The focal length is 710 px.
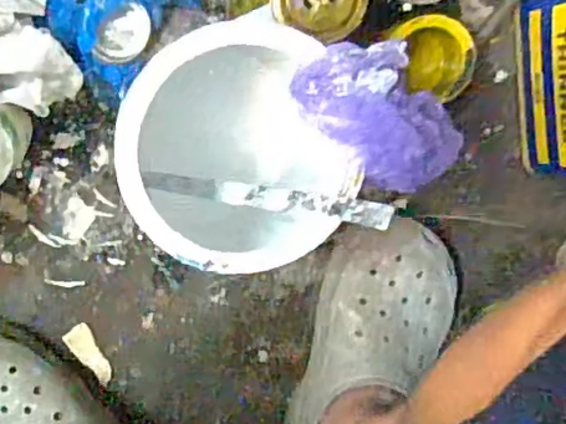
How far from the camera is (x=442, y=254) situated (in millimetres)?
698

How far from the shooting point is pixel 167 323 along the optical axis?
69.3cm

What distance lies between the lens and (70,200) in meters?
0.66

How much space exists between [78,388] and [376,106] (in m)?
0.39

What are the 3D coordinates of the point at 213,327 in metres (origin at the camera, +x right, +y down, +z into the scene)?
(-0.069, 0.115, 0.704)

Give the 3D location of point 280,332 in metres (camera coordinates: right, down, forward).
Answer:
(-0.005, 0.120, 0.721)

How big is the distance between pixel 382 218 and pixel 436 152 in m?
0.07

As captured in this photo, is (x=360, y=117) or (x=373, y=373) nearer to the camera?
(x=360, y=117)

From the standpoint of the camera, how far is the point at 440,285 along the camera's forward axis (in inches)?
27.62

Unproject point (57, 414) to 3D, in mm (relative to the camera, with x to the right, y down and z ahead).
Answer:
(-204, 187, 620)

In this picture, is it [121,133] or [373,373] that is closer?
[121,133]

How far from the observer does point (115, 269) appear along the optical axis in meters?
0.68

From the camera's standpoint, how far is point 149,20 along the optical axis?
2.070 feet

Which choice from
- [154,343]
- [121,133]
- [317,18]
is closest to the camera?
[121,133]

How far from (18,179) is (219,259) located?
0.26m

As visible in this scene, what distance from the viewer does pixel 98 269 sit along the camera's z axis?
2.202 ft

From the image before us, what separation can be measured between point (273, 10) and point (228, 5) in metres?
0.13

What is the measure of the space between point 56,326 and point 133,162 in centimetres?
27.8

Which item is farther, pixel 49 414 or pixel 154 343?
pixel 154 343

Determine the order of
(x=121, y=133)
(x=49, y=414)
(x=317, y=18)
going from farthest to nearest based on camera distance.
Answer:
(x=49, y=414), (x=317, y=18), (x=121, y=133)

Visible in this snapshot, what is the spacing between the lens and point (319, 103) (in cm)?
48.4

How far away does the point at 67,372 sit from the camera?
2.142 ft

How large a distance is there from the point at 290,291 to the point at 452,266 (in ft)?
0.48
